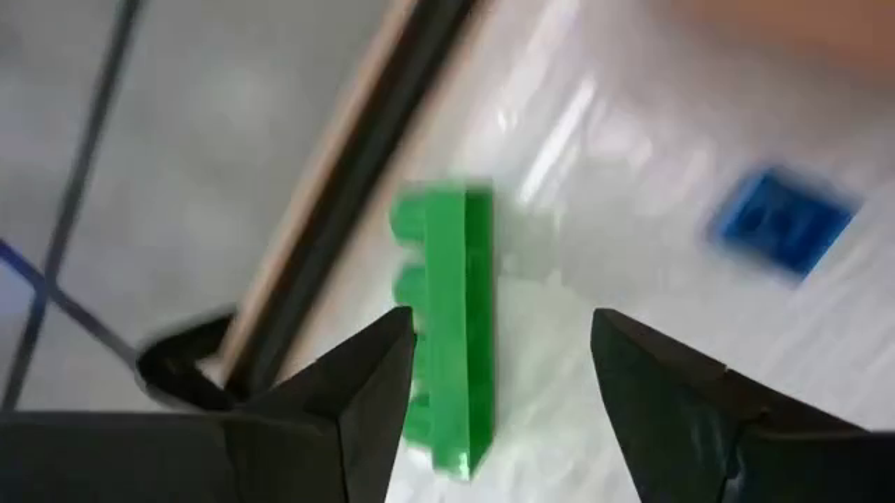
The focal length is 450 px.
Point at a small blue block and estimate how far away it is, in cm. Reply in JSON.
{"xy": [779, 221], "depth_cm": 16.1}
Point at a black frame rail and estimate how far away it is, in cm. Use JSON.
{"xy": [336, 196], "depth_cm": 22.8}
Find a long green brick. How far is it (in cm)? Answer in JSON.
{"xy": [455, 329], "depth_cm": 19.9}
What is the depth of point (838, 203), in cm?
15.5
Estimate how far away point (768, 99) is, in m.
0.18
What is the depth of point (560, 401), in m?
0.22
